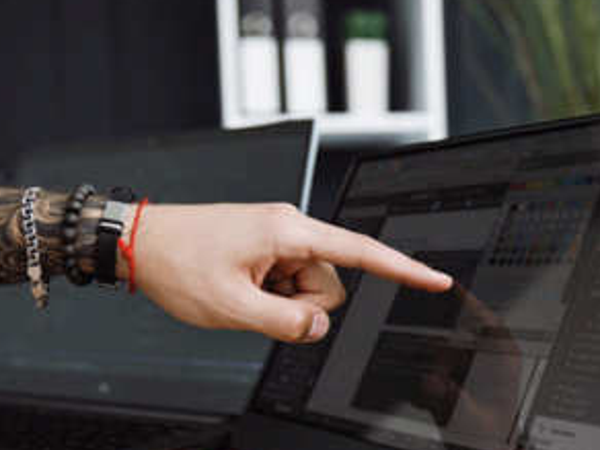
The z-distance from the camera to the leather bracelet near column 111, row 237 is 61 cm.
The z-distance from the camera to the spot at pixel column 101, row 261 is 62 cm.
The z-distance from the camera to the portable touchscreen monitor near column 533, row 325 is 52 cm.
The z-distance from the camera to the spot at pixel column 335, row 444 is 59 cm.
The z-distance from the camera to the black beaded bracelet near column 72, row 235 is 62 cm.
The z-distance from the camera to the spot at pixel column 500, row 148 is 60 cm.
